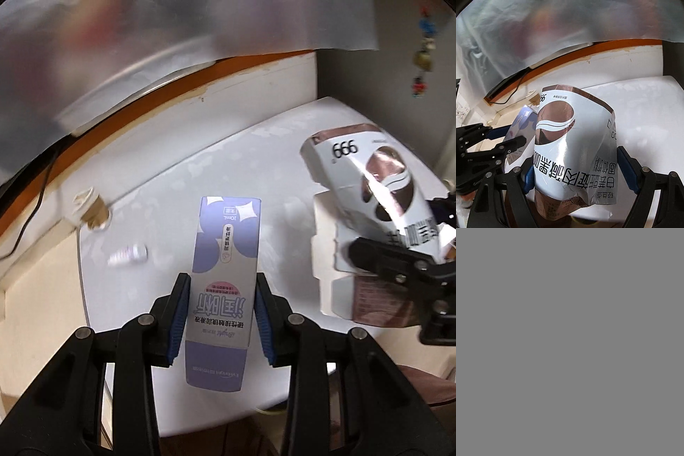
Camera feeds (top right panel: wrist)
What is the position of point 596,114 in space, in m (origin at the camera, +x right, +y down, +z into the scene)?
(0.023, 0.000, 0.092)

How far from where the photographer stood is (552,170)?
0.245ft

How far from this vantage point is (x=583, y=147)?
0.266ft

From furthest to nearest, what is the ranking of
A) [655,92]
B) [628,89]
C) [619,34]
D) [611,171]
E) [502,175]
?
[628,89] → [655,92] → [619,34] → [611,171] → [502,175]

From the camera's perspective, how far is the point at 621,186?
0.145 meters

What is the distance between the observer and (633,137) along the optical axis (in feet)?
0.635

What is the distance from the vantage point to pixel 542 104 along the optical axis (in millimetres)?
98

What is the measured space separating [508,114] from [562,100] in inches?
23.97

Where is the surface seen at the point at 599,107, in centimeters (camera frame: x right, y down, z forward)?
(2.6, -0.6, 9.5)

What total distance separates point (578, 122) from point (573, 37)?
244 millimetres

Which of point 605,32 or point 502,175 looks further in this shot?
point 605,32

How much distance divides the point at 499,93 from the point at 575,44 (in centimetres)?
47.0

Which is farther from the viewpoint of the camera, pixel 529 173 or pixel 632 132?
pixel 632 132

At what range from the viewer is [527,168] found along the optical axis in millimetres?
81

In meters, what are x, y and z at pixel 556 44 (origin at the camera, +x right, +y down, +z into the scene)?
(-0.040, -0.186, 0.246)

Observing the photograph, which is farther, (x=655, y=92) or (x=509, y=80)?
(x=509, y=80)

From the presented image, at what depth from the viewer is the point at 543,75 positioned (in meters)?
0.363

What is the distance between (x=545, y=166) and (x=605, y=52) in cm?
30.3

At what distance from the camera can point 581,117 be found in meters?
0.087

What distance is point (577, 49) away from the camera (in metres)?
0.264

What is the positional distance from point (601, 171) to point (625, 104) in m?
0.227

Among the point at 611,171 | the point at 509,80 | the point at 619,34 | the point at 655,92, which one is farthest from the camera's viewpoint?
the point at 509,80
